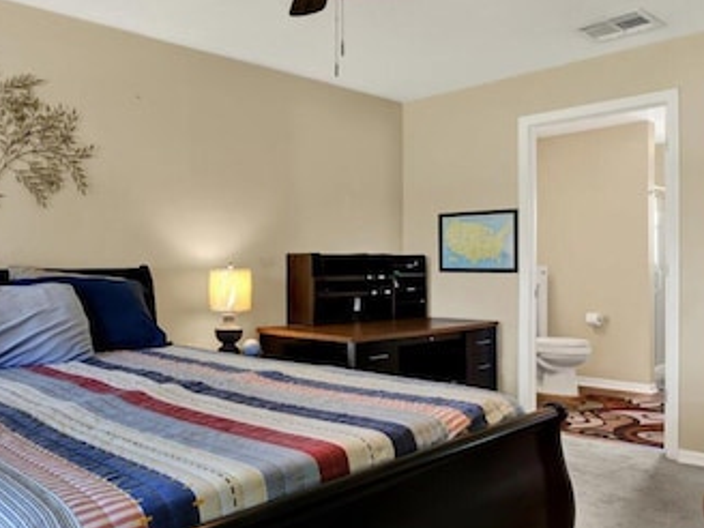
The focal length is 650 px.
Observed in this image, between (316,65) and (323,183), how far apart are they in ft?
2.81

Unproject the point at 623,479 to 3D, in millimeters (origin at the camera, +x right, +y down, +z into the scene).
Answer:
(1411, 1160, 3854)

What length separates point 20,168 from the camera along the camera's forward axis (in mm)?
3109

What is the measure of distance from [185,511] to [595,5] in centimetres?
351

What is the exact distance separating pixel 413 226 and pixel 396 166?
52 cm

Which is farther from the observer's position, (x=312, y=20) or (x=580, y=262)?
(x=580, y=262)

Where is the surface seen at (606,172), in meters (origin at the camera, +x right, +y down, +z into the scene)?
(2.23, -0.83, 6.46)

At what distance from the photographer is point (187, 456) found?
1359 mm

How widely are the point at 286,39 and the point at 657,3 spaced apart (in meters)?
1.96

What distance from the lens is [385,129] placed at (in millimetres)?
5476

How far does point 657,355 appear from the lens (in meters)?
6.79

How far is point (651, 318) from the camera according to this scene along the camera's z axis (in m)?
6.34

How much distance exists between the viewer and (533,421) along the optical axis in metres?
2.01

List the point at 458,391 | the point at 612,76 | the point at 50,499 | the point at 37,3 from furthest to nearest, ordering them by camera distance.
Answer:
the point at 612,76
the point at 37,3
the point at 458,391
the point at 50,499

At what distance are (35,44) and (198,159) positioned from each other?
1.19m

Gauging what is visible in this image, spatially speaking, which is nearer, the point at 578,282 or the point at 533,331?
the point at 533,331

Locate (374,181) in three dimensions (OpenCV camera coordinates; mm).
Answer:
(145, -664, 5347)

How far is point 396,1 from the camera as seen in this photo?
11.3 ft

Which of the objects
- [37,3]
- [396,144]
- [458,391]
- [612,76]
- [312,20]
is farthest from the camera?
[396,144]

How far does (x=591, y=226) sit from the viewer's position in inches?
259

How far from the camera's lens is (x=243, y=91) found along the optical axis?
4.30 m

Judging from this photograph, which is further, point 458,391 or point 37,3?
point 37,3

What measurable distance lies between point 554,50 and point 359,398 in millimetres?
3275
